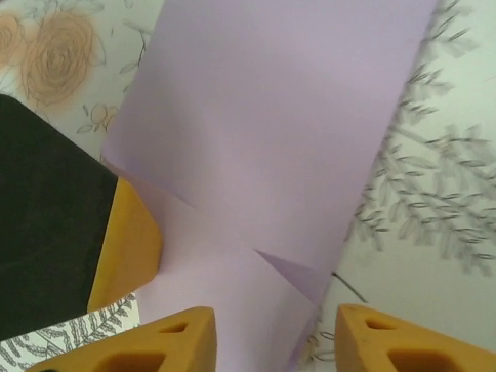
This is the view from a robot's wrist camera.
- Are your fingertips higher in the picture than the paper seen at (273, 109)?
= no
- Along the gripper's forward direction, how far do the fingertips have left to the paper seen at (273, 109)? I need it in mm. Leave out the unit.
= 60
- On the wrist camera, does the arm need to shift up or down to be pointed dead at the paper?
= up
